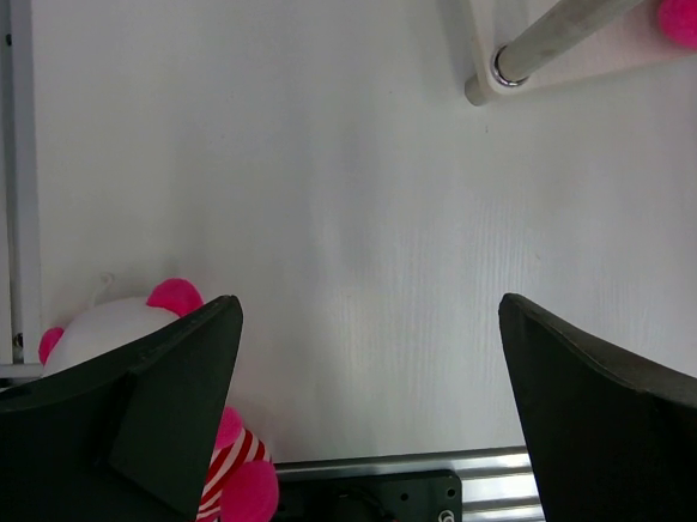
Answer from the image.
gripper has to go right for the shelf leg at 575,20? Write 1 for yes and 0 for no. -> 1
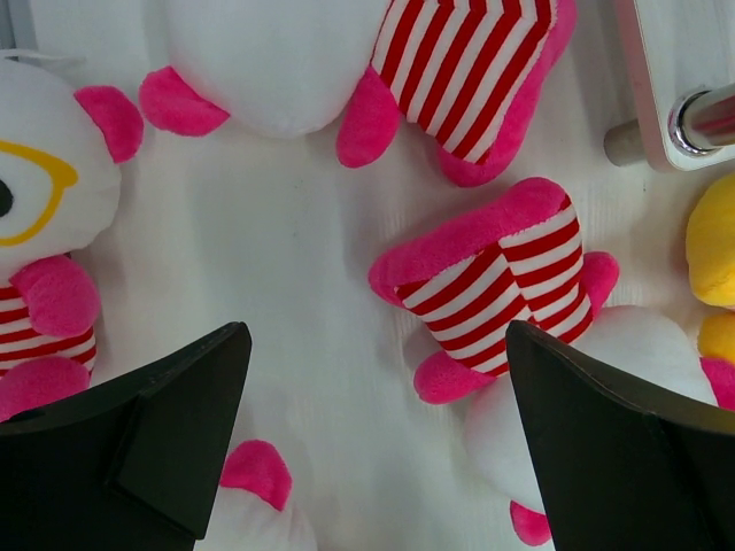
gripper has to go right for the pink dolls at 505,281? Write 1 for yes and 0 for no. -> 1
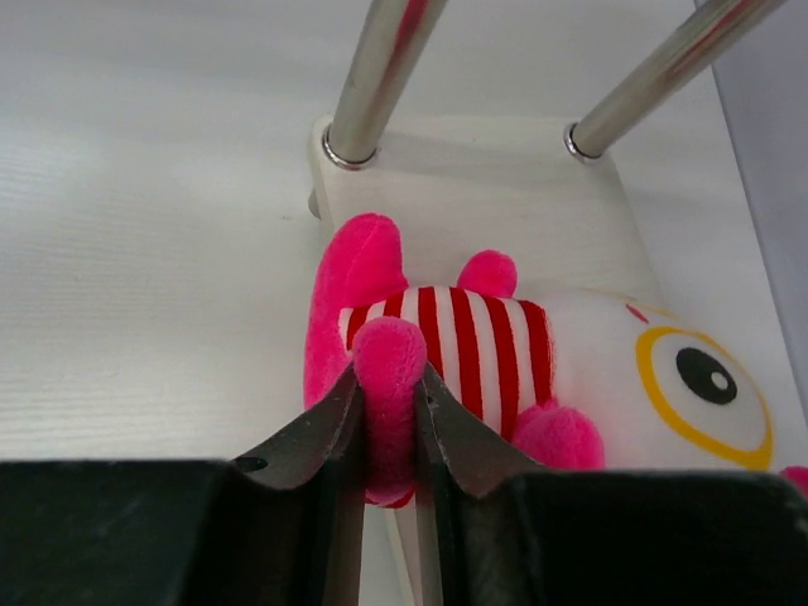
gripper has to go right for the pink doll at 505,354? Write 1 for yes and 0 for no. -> 1
